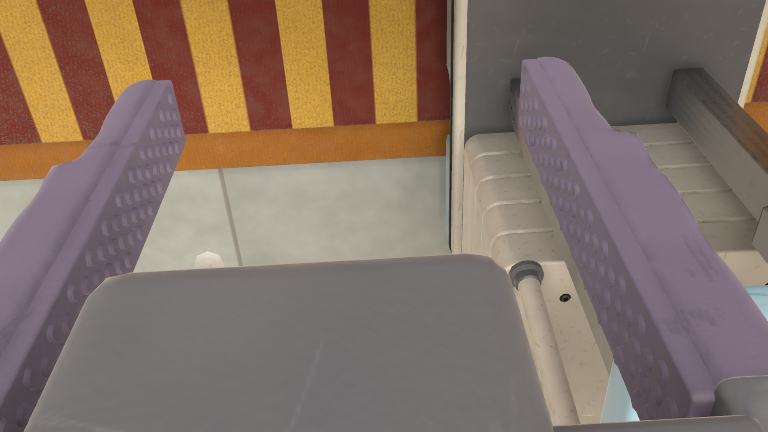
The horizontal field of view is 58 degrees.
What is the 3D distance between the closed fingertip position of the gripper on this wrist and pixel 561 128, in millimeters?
55

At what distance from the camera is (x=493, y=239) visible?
1092 millimetres

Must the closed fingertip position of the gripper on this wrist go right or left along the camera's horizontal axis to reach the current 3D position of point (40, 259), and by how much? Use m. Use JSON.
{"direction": "left", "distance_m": 0.044}

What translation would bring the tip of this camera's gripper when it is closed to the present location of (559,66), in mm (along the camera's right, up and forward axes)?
(47, 6, -11)

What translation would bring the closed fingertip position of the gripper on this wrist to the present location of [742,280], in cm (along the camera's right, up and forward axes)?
(55.0, -12.5, 88.4)

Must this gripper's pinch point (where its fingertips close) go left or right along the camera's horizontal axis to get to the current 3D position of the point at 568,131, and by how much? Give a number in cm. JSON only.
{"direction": "right", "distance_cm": 4.3}

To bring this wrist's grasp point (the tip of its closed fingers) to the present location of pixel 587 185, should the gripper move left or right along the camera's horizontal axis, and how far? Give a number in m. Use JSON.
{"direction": "right", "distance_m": 0.042}

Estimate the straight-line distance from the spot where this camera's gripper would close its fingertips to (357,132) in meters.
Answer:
1.399

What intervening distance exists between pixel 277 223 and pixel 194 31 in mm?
520

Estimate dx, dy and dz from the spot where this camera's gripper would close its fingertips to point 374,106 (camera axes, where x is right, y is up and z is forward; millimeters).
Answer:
(-12, 210, 1340)

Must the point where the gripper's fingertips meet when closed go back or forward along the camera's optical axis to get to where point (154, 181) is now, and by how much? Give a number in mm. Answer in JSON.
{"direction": "back", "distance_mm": 22}

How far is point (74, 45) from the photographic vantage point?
140.4cm

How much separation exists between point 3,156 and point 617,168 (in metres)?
1.700

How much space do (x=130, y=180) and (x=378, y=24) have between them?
1.325 metres

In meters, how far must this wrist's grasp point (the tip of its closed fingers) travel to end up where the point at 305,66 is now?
1.321

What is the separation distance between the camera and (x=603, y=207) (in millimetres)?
111

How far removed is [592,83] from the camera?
1.287 metres

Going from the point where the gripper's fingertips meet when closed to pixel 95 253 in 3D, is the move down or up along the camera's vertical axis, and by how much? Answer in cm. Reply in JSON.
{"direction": "down", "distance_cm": 3.3}

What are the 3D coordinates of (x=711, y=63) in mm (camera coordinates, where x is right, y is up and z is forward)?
(599, 279, 1272)

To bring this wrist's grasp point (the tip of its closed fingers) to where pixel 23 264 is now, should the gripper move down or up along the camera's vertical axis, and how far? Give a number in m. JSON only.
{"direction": "down", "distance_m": 0.035}
